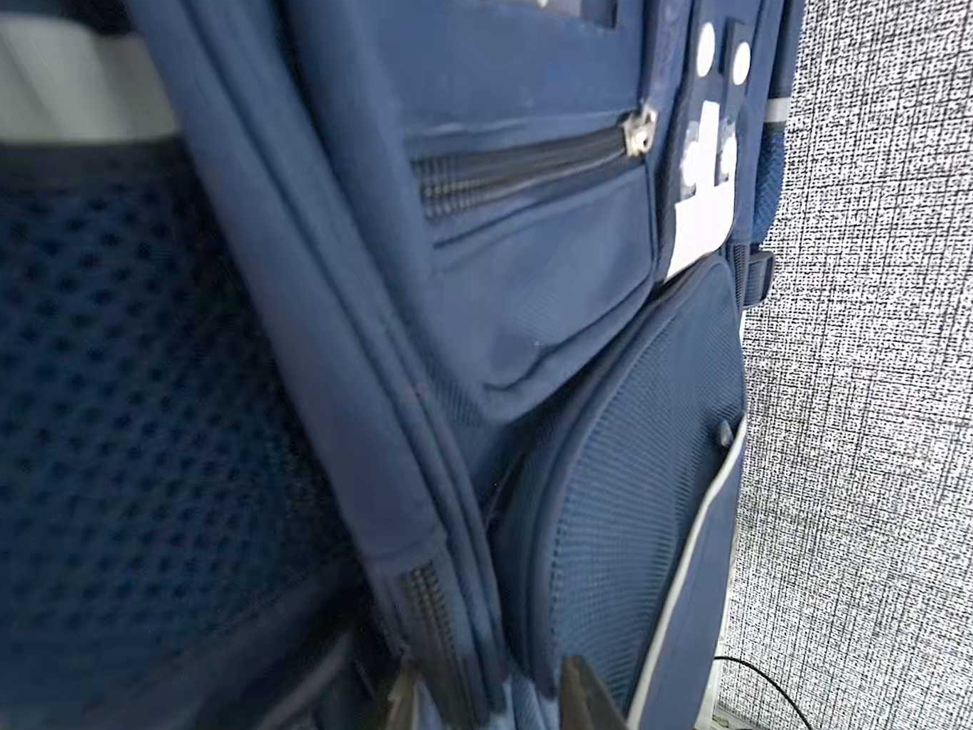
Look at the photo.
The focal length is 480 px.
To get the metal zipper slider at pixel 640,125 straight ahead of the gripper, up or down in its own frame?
Up.
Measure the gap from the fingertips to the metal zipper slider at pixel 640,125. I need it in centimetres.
About 12cm.
